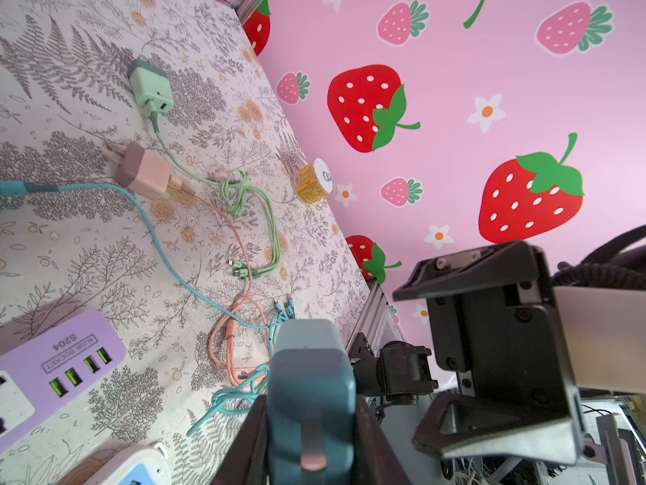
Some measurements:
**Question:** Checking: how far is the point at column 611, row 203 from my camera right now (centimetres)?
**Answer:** 53.9cm.

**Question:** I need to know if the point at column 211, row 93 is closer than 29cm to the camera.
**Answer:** No.

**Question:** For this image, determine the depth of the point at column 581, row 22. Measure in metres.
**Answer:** 0.478m.

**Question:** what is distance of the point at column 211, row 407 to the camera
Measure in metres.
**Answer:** 0.291m.

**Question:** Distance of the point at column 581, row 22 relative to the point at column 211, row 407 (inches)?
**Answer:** 30.2in.

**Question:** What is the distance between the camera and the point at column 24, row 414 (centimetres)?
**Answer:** 16.3cm.

